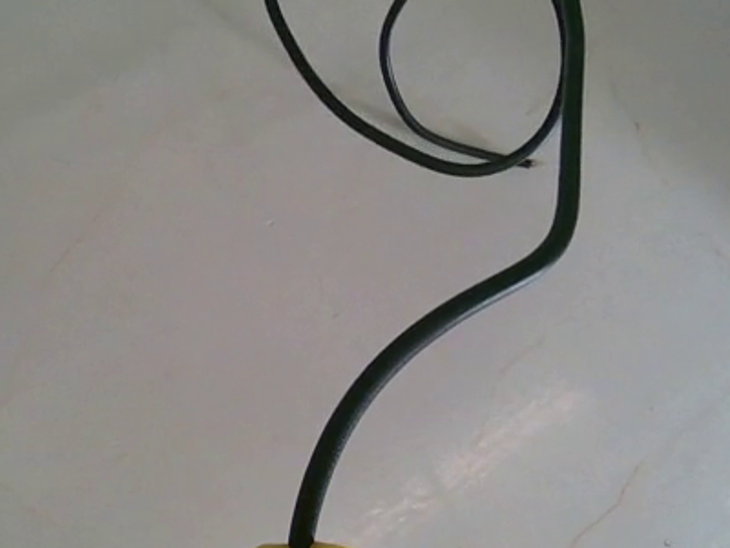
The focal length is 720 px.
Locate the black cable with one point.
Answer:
[435, 322]

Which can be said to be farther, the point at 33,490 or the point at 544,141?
the point at 544,141

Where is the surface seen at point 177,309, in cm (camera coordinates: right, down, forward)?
(-5.9, 1.1, 22.1)

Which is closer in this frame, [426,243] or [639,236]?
[426,243]

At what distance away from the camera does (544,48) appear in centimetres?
26.3

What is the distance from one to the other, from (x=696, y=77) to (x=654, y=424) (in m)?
0.129

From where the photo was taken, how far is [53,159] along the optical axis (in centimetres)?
21.2

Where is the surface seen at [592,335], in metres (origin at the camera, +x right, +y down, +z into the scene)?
(0.080, 0.022, 0.264)

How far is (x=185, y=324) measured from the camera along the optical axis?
22.1 cm

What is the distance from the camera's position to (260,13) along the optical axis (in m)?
0.233

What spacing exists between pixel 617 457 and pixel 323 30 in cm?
18.2

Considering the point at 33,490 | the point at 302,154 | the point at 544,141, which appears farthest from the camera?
the point at 544,141

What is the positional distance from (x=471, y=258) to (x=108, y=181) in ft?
0.402

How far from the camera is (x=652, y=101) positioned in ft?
0.905

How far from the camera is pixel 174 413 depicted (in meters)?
0.219

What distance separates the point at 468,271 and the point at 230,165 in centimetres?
8.8

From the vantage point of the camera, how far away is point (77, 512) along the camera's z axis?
20.8 cm

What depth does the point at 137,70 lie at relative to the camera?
220mm
